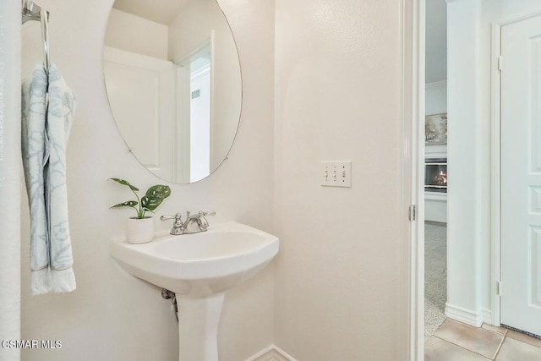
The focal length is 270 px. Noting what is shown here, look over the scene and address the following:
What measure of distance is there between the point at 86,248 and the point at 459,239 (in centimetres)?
228

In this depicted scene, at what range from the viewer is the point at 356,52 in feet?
3.88

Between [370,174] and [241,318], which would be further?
[241,318]

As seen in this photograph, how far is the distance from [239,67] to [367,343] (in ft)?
4.76

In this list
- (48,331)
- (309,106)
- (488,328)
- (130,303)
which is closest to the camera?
(48,331)

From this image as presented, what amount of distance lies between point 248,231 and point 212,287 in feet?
1.18

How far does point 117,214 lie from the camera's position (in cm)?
105

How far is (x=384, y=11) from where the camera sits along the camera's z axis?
1.09 metres

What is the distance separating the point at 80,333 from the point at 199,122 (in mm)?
967

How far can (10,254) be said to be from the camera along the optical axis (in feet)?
1.34

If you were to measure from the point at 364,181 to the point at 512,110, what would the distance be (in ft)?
4.82

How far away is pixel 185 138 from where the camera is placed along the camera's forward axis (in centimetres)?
127

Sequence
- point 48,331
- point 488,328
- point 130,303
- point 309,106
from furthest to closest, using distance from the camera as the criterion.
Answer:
point 488,328
point 309,106
point 130,303
point 48,331

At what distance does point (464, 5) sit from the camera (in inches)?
76.5

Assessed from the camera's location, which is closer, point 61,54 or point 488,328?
point 61,54

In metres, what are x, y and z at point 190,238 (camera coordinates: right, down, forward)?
(-0.34, 0.25, 1.14)

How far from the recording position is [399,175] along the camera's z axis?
1.05 meters

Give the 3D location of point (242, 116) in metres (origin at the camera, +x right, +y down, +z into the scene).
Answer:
(-0.15, -0.35, 1.46)

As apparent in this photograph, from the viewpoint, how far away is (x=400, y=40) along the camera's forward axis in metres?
1.04

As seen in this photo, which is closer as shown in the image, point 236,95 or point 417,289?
point 417,289

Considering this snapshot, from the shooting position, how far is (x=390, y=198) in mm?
1076

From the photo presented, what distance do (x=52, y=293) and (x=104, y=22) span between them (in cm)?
101

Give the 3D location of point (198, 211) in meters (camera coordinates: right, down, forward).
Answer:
(-0.34, 0.15, 1.28)
